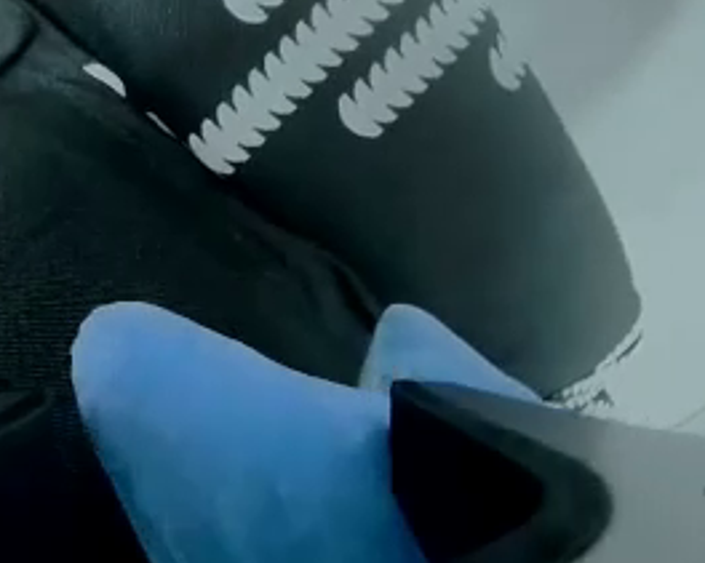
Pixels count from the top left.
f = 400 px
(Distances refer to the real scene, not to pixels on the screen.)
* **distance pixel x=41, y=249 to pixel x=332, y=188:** 24.2 cm.
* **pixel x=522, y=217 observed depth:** 41.8 cm.
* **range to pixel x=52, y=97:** 19.9 cm.
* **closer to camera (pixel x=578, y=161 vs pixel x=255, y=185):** Pixel x=255, y=185.
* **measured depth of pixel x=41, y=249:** 15.0 cm.
